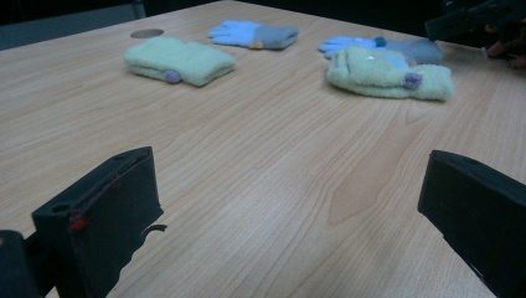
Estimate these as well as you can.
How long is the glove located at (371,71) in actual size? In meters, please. 0.111
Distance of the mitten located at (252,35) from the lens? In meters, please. 0.369
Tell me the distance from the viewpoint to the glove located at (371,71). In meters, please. 0.247
